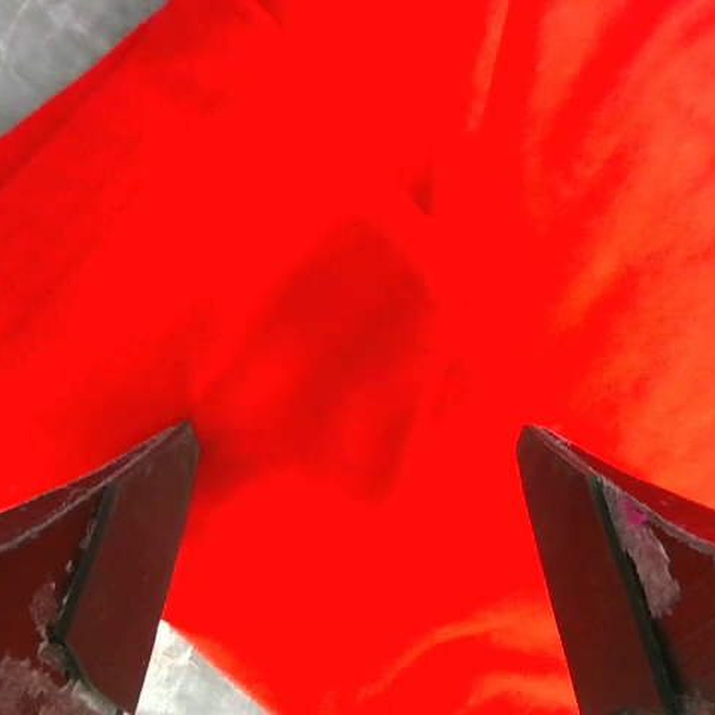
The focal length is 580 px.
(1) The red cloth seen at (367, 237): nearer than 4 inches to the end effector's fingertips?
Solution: yep
